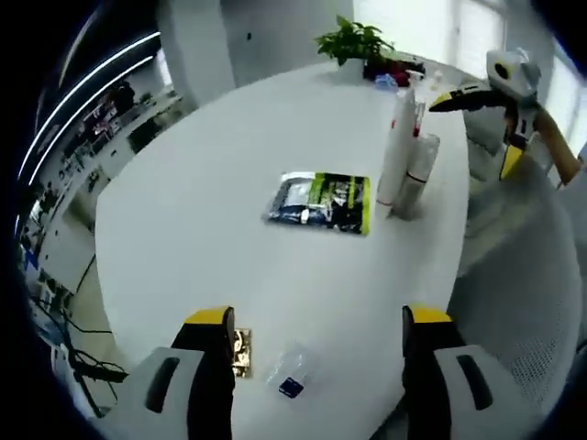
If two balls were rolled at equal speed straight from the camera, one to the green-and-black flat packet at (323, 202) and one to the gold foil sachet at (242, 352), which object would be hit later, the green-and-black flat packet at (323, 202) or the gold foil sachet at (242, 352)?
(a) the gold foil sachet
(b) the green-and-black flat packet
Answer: b
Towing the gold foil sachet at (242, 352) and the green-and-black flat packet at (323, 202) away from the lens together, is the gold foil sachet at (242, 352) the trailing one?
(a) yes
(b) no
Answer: a
